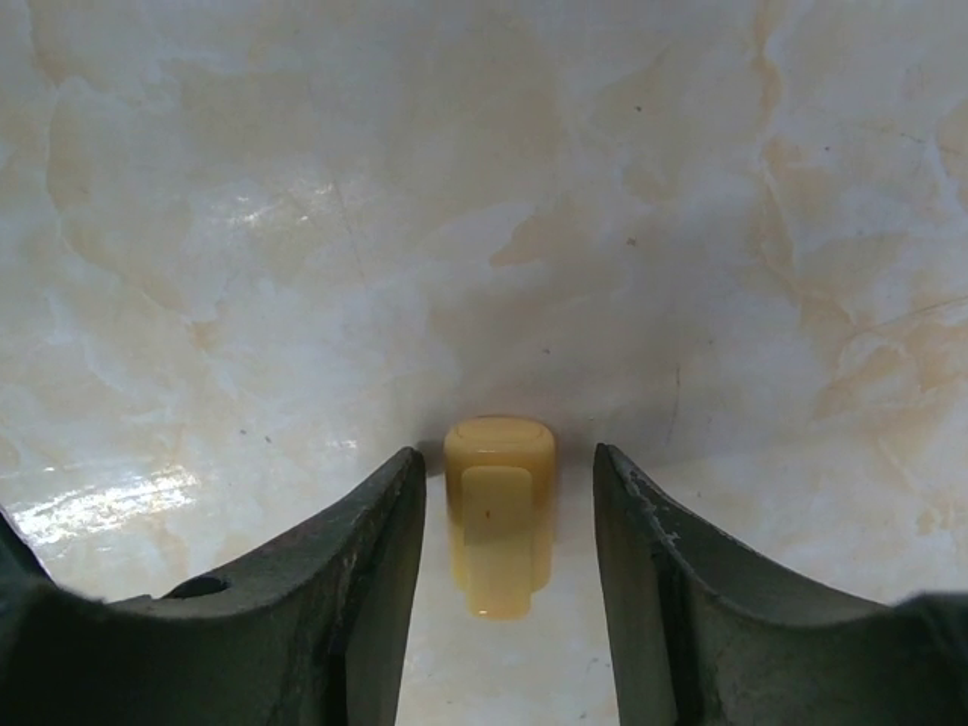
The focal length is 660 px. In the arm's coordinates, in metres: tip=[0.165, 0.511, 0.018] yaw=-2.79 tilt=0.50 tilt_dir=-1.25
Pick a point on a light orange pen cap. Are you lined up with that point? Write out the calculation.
Light orange pen cap: at (499, 516)
Going straight down, the gripper lands at: (509, 457)
Gap right in the picture ~ -0.002 m
Gap up in the picture ~ -0.006 m
Picture right, in the arm's axes = (cos(yaw), sin(yaw)) = (cos(-2.79), sin(-2.79)) = (-0.939, -0.344)
Picture up, in the arm's axes = (-sin(yaw), cos(yaw)) = (0.344, -0.939)
Move = gap right * picture right + gap up * picture up = -0.002 * (-0.939, -0.344) + (-0.006) * (0.344, -0.939) = (0.000, 0.006) m
Goal = tip + move = (0.165, 0.511) + (0.000, 0.006) = (0.165, 0.517) m
Distance to move = sqrt(0.000**2 + 0.006**2) = 0.006 m
Lined up (within 0.02 m)? 0.006 < 0.02, so yes
